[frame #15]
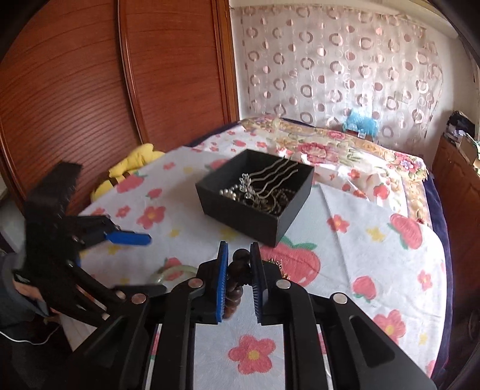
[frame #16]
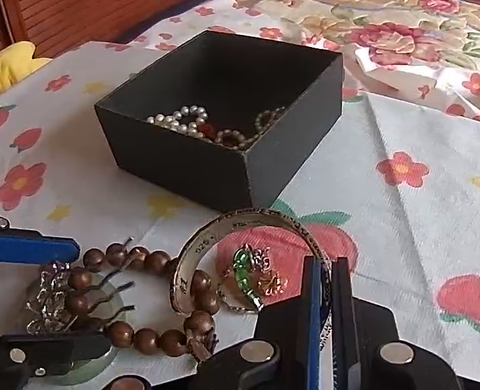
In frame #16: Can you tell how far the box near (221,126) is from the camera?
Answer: about 0.33 meters
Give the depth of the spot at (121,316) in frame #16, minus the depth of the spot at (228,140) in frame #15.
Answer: -0.81 meters
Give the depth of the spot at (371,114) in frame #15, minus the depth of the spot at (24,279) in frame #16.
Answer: 1.13 meters
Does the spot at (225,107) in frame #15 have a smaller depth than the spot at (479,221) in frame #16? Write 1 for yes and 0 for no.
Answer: 0
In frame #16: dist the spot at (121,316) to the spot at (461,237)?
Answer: about 0.20 meters
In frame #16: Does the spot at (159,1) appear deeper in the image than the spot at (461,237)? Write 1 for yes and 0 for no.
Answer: 1
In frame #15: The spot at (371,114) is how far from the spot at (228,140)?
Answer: about 1.56 meters
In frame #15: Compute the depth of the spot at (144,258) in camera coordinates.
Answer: about 0.23 meters
